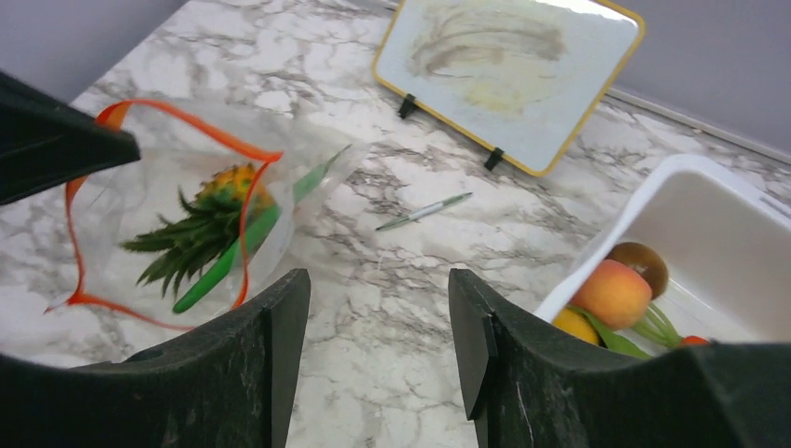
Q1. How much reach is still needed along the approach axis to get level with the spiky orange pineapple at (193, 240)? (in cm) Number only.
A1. 12.0

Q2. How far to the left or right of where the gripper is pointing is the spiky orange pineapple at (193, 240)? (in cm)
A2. left by 15.7

